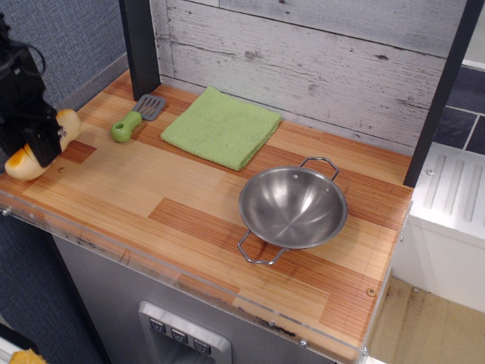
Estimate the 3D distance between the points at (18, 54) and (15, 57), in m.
0.004
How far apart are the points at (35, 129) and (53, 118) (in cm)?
2.1
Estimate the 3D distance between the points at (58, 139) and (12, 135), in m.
0.068
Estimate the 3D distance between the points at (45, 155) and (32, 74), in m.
0.075
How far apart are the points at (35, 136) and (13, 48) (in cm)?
7.8
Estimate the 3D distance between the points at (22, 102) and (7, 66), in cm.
3.9
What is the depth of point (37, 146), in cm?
42.7
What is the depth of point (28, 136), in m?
0.421
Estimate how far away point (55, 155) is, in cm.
46.2
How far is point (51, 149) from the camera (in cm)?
45.5
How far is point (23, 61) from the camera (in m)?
0.409
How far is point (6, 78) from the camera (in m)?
0.397
